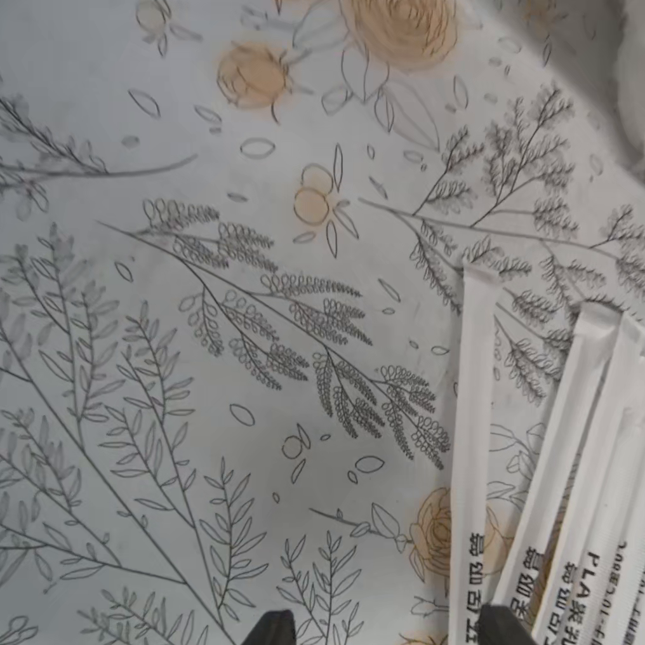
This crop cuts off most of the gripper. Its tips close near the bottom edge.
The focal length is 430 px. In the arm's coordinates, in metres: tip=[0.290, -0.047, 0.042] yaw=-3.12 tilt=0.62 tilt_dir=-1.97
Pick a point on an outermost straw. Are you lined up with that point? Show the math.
Outermost straw: at (468, 462)
Spot straight below the gripper: (350, 576)
Error right in the picture ≈ 0.038 m
Error up in the picture ≈ 0.030 m
Picture right, in the arm's axes = (cos(yaw), sin(yaw)) = (cos(-3.12), sin(-3.12)) = (-1.000, -0.022)
Picture up, in the arm's axes = (-sin(yaw), cos(yaw)) = (0.022, -1.000)
Move = error right × picture right + error up × picture up = 0.038 × (-1.000, -0.022) + 0.030 × (0.022, -1.000) = (-0.037, -0.031) m
New position = tip + move = (0.290, -0.047) + (-0.037, -0.031) = (0.253, -0.078) m
Length of the move = √((-0.037)² + (-0.031)²) = 0.048 m
Lined up (within 0.02 m)? 0.048 ≥ 0.02, so no
